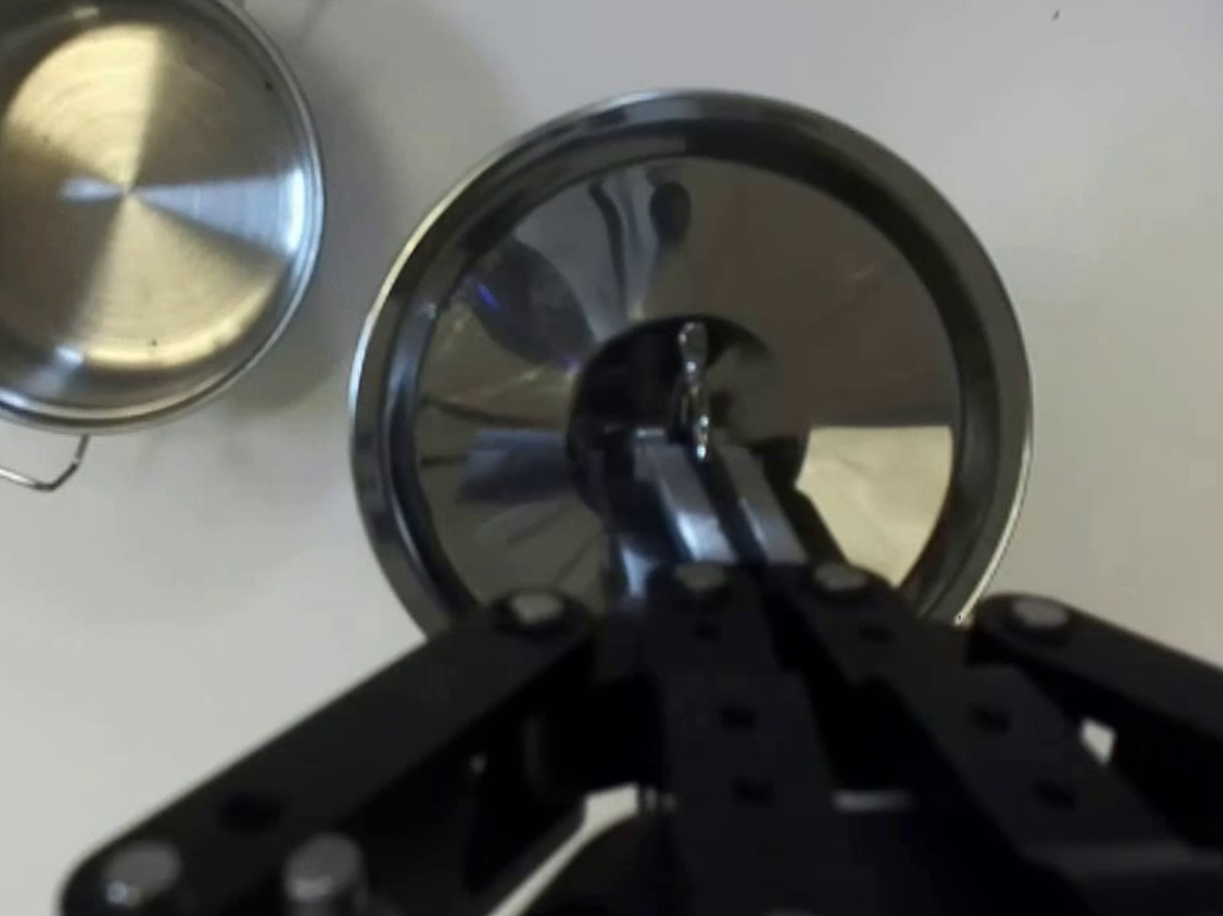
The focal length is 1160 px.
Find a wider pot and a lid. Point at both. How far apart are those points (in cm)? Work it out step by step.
Wider pot: at (78, 155), depth ~ 27.1 cm
Lid: at (689, 218), depth ~ 17.7 cm
Gap across the image ~ 13.0 cm
Depth gap = 27.1 - 17.7 = 9.4 cm
Straight-line distance = sqrt(gap across the image**2 + depth gap**2) = sqrt(13.0**2 + 9.4**2) = 16.0 cm
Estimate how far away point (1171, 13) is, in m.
0.27
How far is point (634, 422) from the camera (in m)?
0.18
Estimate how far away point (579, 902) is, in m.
0.09
